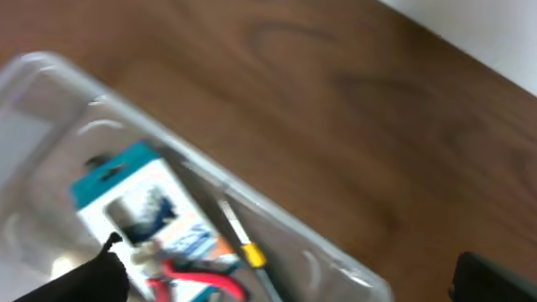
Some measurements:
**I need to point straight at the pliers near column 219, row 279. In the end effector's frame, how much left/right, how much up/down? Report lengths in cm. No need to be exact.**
6 centimetres to the left, 15 centimetres down

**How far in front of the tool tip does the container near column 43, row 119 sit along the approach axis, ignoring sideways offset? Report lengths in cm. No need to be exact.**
20 centimetres

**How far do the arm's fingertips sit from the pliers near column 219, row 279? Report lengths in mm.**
220 millimetres

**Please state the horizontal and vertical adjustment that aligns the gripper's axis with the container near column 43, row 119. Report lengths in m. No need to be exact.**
0.21 metres to the left, 0.02 metres down

